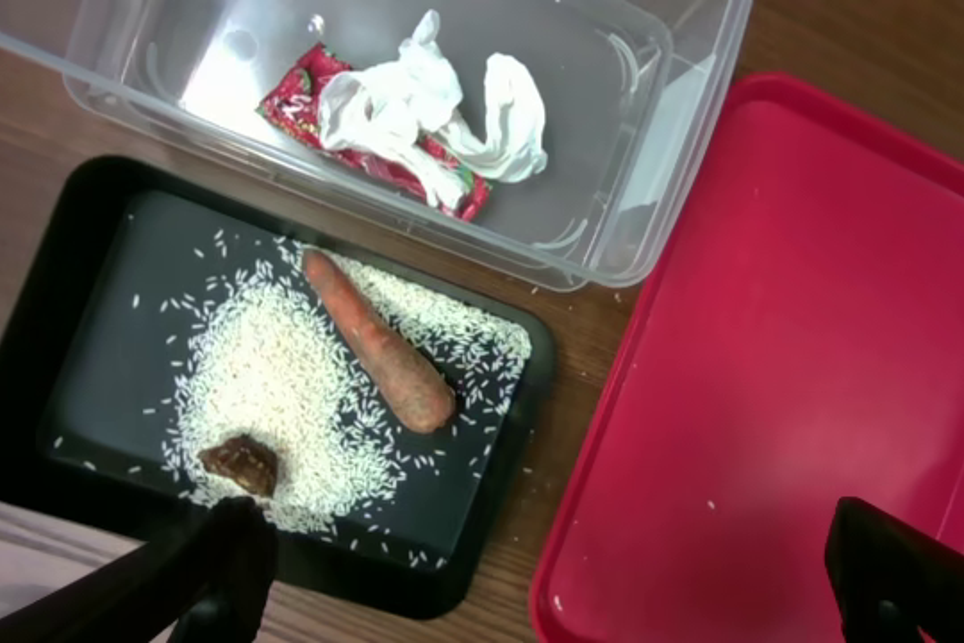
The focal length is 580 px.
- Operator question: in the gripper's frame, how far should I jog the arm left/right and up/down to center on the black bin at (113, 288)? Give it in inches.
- 9.8 in to the left, 2.1 in down
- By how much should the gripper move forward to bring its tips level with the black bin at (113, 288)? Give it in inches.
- 9.1 in
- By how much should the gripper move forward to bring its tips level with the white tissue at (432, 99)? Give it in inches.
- 10.7 in
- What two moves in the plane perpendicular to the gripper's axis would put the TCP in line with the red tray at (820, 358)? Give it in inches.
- 7.4 in to the right, 5.0 in down
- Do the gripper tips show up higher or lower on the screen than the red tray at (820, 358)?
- lower
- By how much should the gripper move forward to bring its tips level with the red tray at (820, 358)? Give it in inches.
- 11.0 in
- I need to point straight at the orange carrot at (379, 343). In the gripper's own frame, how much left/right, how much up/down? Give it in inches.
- 3.8 in to the left, 3.2 in down
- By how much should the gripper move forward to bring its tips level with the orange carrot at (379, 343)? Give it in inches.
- 8.6 in
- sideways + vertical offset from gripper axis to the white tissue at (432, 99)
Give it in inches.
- 2.6 in to the left, 1.7 in up
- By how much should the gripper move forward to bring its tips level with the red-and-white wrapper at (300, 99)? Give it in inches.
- 10.8 in
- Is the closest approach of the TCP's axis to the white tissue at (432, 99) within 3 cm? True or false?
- false
